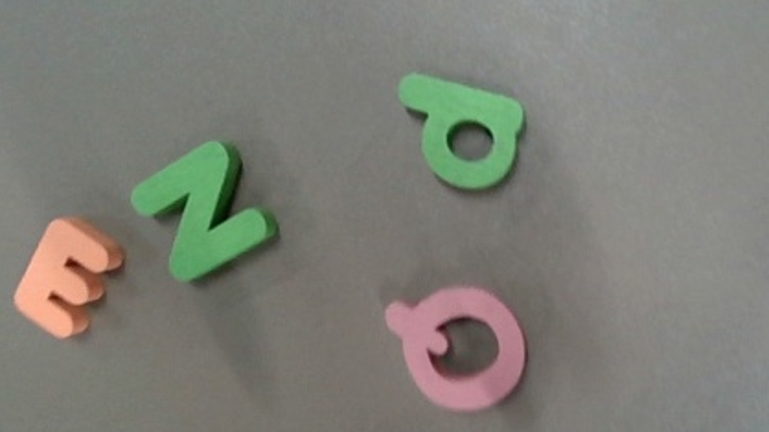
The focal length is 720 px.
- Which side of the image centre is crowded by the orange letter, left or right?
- left
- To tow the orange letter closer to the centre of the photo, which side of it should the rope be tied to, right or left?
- right
